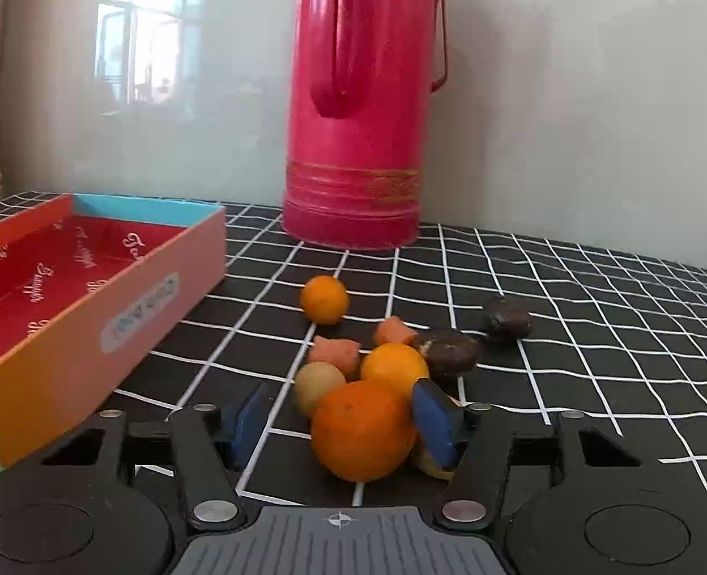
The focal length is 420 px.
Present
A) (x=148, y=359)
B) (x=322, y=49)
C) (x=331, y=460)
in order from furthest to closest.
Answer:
(x=322, y=49)
(x=148, y=359)
(x=331, y=460)

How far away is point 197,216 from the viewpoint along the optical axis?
0.992ft

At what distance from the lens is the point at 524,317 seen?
0.859 ft

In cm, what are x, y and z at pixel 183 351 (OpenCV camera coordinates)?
(-9.7, 3.7, 22.8)

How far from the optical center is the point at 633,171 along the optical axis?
0.47m

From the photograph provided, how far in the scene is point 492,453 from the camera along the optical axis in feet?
0.24

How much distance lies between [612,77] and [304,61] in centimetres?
39.4

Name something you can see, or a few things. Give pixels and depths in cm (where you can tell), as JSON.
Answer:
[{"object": "yellowish fruit", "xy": [316, 384]}, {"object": "colourful cardboard box", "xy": [58, 293], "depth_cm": 26.5}, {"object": "tall red thermos", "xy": [361, 81], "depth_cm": 33.9}]

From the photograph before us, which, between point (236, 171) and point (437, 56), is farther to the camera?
point (236, 171)

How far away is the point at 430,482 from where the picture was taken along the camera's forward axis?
16.0 cm

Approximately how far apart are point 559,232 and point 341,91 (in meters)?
0.35

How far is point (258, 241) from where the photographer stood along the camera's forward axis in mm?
405

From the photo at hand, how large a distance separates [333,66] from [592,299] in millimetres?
304

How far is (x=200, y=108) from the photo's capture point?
0.51 metres

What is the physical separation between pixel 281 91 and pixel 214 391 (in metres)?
0.42

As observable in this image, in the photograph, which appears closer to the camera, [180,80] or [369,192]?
[369,192]

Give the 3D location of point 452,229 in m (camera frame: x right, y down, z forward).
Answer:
(0.117, -0.068, 0.490)

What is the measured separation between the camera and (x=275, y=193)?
541mm
